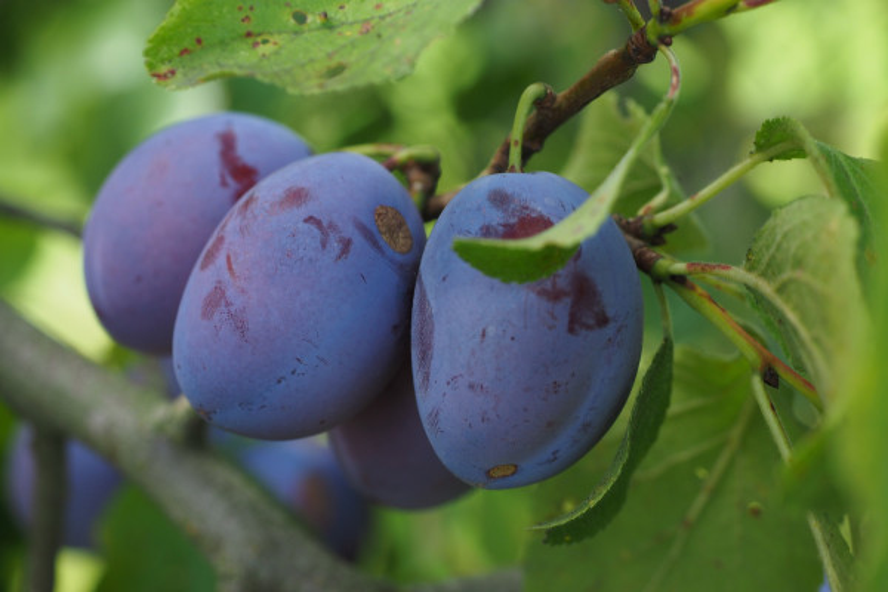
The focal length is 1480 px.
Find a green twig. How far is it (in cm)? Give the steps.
Pixel: (743, 339)
Edges: (666, 264), (822, 407)
Size in pixels = sqrt((822 - 666)^2 + (407 - 264)^2) = 212 px
Physical size: about 3.1 cm
Distance from the camera = focal length * physical size / size in pixels = 1480 * 3.1 / 212 = 21.6 cm
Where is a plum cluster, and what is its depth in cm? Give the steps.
Pixel: (364, 308)
Edges: (89, 219), (626, 397)
Size in pixels = sqrt((626 - 89)^2 + (397 - 219)^2) = 566 px
Physical size: about 8.3 cm
Distance from the camera = focal length * physical size / size in pixels = 1480 * 8.3 / 566 = 21.7 cm
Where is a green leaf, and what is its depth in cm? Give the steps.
Pixel: (569, 228)
Edges: (492, 276), (675, 95)
Size in pixels = sqrt((675 - 492)^2 + (276 - 95)^2) = 257 px
Physical size: about 3.2 cm
Distance from the camera = focal length * physical size / size in pixels = 1480 * 3.2 / 257 = 18.4 cm
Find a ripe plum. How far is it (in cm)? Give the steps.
Pixel: (521, 339)
Edges: (506, 487), (536, 173)
Size in pixels = sqrt((536 - 506)^2 + (487 - 173)^2) = 315 px
Physical size: about 4.3 cm
Distance from the camera = focal length * physical size / size in pixels = 1480 * 4.3 / 315 = 20.2 cm
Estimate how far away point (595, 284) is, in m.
0.202
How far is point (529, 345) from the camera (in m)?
0.199
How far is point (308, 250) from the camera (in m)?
0.214
